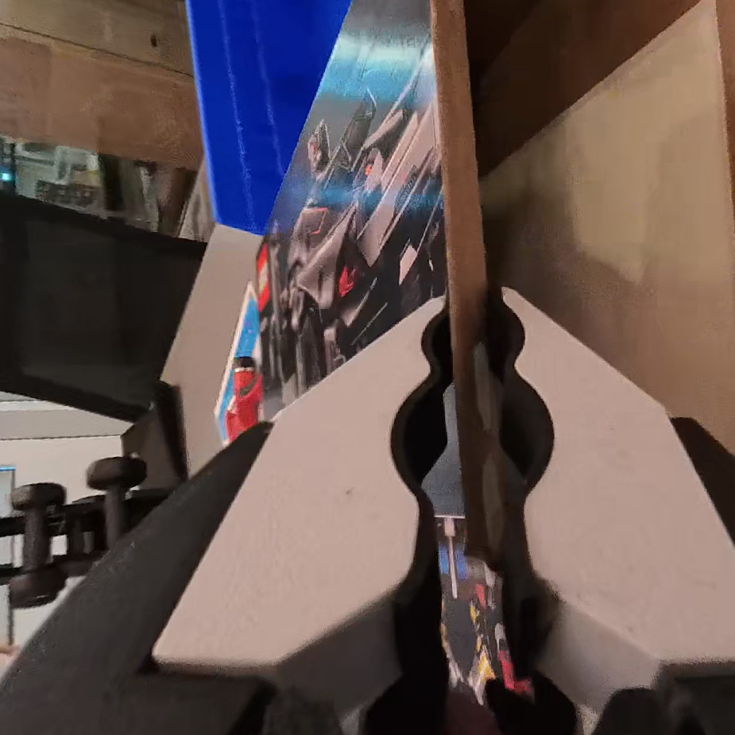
* **closer to viewer the spot at pixel (535, 299) vs the opened cardboard lego box located at (458, 111):** opened cardboard lego box located at (458, 111)
* **closer to viewer the spot at pixel (405, 145) vs the spot at pixel (149, 298):** spot at pixel (405, 145)
* **closer to viewer the spot at pixel (56, 302) vs the spot at pixel (110, 93):** spot at pixel (56, 302)
* **closer to viewer the spot at pixel (691, 164) vs the spot at pixel (157, 151):** spot at pixel (691, 164)
